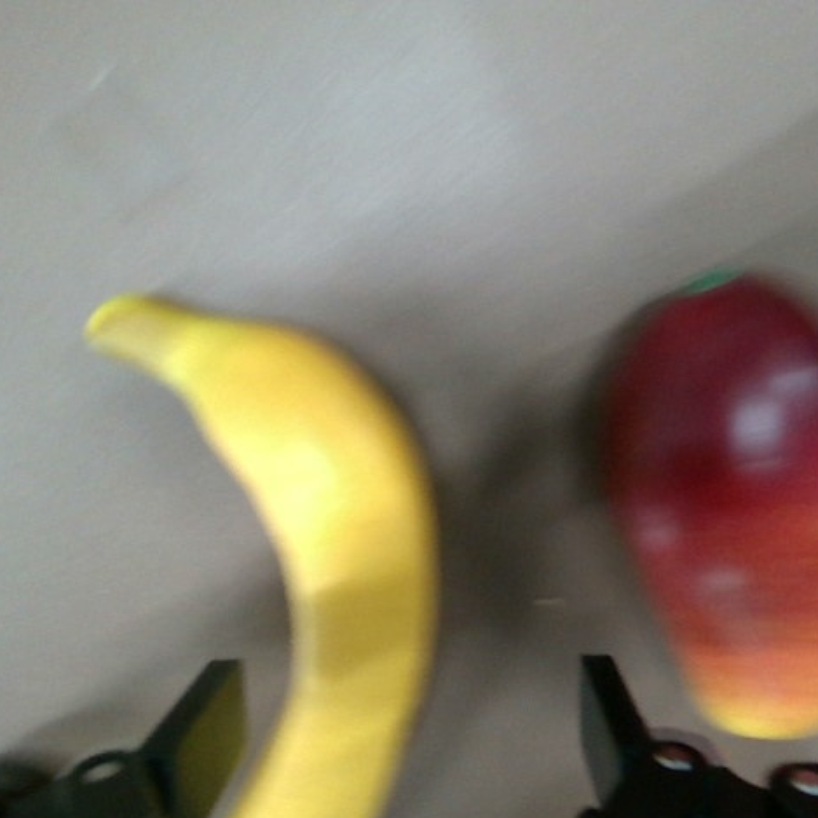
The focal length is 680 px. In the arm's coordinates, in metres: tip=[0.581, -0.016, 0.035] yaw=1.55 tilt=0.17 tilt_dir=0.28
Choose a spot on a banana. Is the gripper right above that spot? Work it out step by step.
Banana: at (321, 452)
Where the gripper would land: (414, 672)
Error right in the picture ~ -0.019 m
Error up in the picture ~ 0.057 m
Picture right, in the arm's axes = (cos(yaw), sin(yaw)) = (cos(1.55), sin(1.55)) = (0.021, 1.000)
Picture up, in the arm's axes = (-sin(yaw), cos(yaw)) = (-1.000, 0.021)
Move = error right * picture right + error up * picture up = -0.019 * (0.021, 1.000) + 0.057 * (-1.000, 0.021) = (-0.057, -0.018) m
Target = tip + move = (0.581, -0.016) + (-0.057, -0.018) = (0.524, -0.034) m
Distance to move = sqrt((-0.057)**2 + (-0.018)**2) = 0.060 m
Lined up (within 0.02 m)? 0.060 >= 0.02, so no
